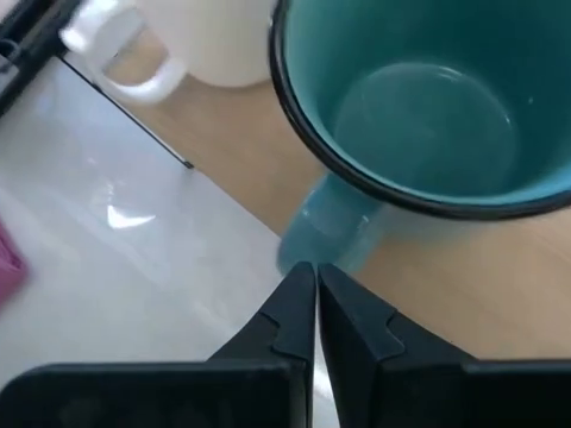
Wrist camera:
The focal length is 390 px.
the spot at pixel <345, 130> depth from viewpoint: 7.1 inches
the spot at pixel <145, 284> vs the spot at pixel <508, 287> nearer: The spot at pixel <508, 287>
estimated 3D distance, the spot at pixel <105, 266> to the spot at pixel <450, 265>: 12.8 inches
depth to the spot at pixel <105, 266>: 15.1 inches
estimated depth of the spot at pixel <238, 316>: 13.8 inches
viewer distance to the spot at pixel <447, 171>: 6.7 inches
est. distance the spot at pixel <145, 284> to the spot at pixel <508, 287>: 12.1 inches
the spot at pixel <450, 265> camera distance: 7.3 inches
